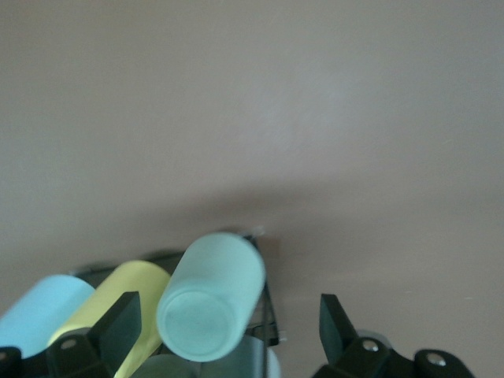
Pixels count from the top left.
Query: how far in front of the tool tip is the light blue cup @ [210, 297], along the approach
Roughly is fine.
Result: It's 0.04 metres.
